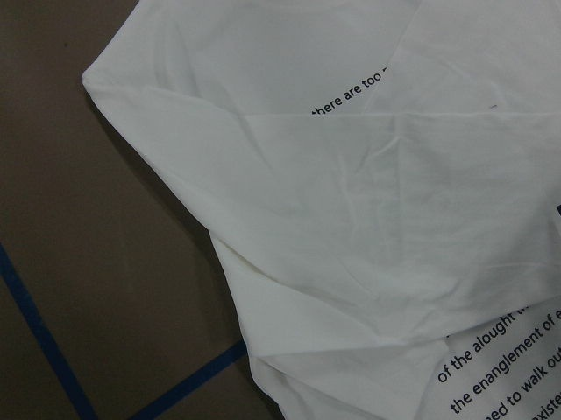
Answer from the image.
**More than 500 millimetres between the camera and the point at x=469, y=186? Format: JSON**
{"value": false}

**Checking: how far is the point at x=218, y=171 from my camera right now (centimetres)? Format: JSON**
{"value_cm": 32.0}

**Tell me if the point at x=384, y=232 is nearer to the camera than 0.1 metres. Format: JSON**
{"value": false}

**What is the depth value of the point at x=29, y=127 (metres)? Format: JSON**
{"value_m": 0.316}

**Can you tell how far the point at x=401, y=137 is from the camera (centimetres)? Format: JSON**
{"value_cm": 34.5}

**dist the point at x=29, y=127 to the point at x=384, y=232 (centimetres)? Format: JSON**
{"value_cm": 28.9}

